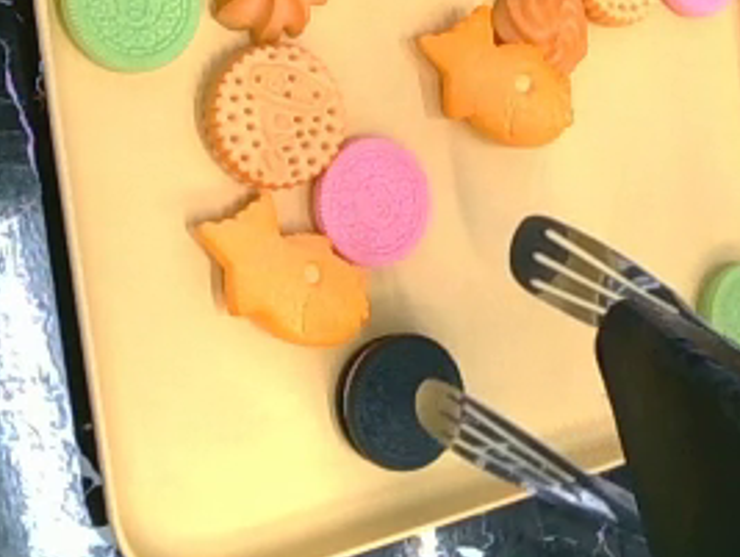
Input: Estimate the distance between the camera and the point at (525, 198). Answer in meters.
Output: 0.408 m.
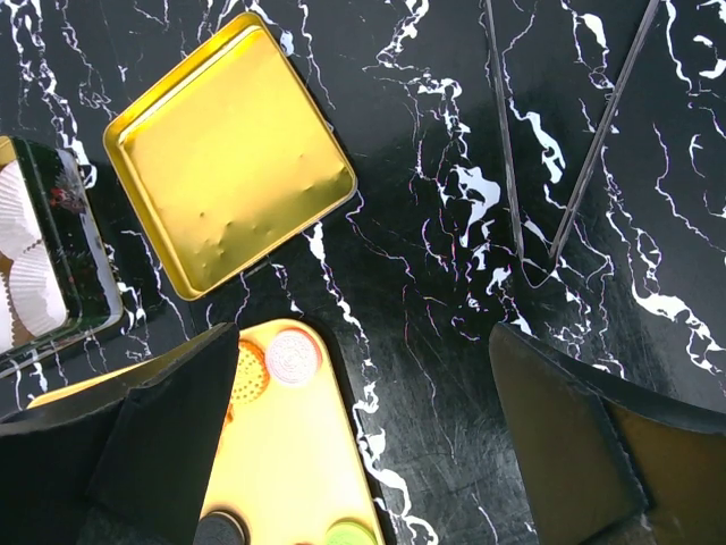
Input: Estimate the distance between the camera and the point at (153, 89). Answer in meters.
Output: 0.373 m.
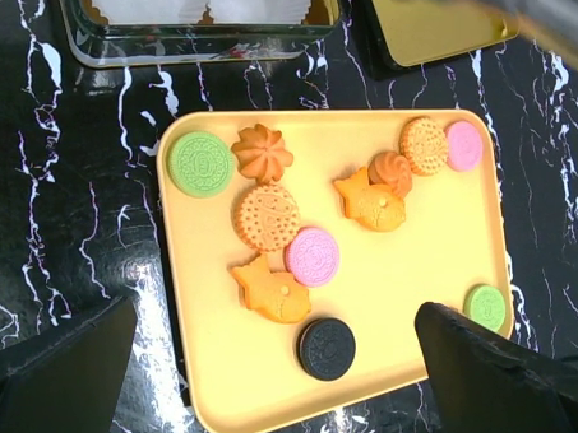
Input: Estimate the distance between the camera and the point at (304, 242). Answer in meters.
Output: 0.363 m.
